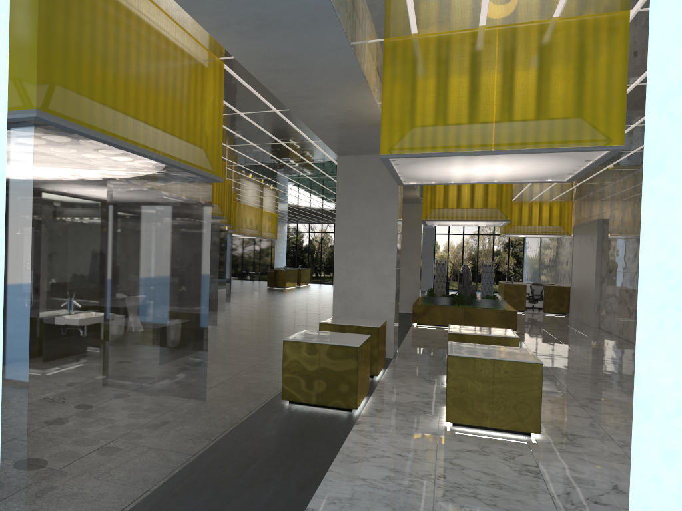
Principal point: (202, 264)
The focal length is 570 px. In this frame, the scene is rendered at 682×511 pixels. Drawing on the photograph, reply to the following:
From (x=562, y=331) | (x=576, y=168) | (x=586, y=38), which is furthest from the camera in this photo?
(x=562, y=331)

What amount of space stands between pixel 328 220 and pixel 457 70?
1699 inches

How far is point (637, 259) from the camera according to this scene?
19.2 m

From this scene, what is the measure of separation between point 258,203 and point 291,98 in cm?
2659

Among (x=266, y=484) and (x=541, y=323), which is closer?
(x=266, y=484)

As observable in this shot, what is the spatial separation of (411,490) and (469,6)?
6.06 metres

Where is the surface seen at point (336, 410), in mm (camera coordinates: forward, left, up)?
(9607, -2241, -2482)

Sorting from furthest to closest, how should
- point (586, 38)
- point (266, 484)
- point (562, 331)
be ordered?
point (562, 331) → point (586, 38) → point (266, 484)

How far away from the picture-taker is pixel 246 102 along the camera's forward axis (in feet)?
40.5

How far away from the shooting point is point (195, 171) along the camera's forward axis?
29.1ft

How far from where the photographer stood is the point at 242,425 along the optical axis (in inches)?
340

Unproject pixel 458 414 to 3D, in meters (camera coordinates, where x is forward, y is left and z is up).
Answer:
(8.74, -3.92, -2.32)

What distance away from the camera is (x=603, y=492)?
650 centimetres

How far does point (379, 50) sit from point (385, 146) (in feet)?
5.43

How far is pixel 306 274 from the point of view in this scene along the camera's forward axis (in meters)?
51.7

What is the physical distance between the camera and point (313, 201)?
110 feet

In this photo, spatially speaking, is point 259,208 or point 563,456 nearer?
point 563,456

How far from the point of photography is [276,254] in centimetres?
5302

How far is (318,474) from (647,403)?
6789 mm

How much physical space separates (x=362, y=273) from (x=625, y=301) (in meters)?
12.0

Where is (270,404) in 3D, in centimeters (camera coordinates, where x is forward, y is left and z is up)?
(988, -117, -245)

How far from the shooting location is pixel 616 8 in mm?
7293

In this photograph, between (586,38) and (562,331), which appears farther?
(562,331)
